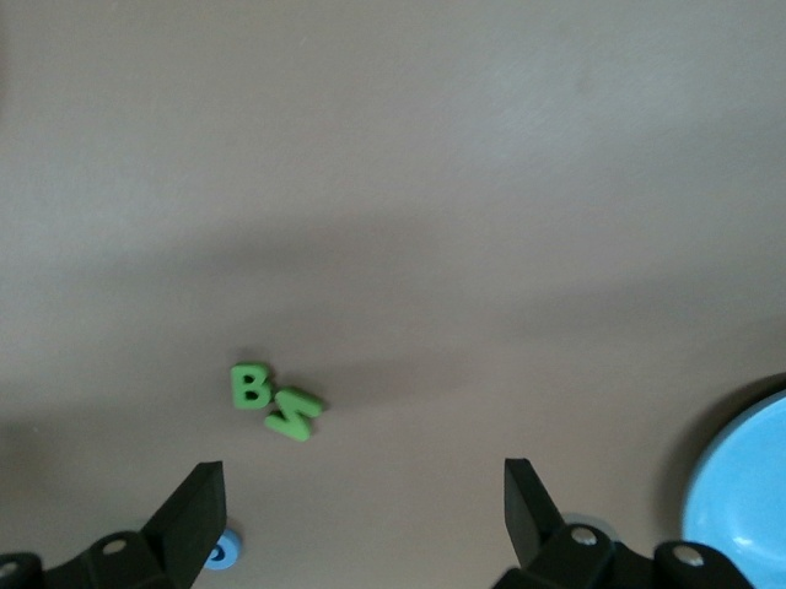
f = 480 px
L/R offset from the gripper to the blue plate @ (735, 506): 254 millimetres to the right.
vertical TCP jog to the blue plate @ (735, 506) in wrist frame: 109 millimetres down.
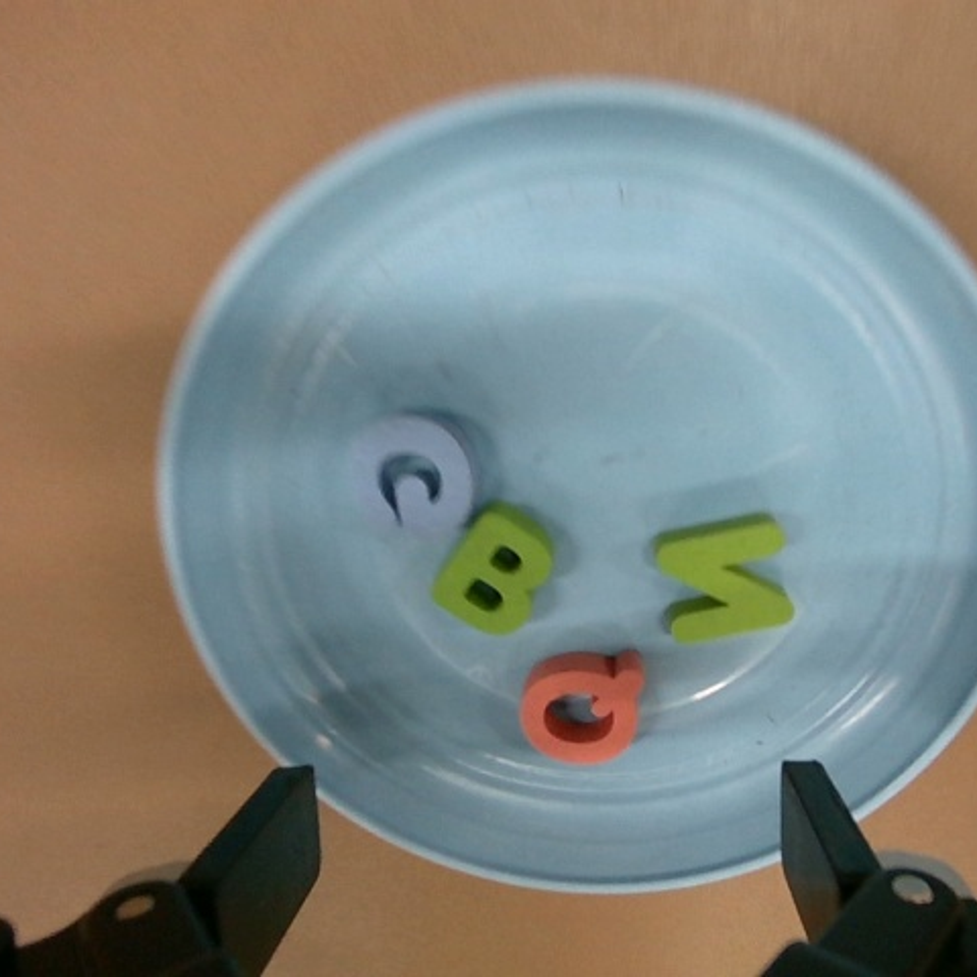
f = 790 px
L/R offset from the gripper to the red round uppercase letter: 6 millimetres to the right.
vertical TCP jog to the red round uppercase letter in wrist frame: 8 millimetres up.
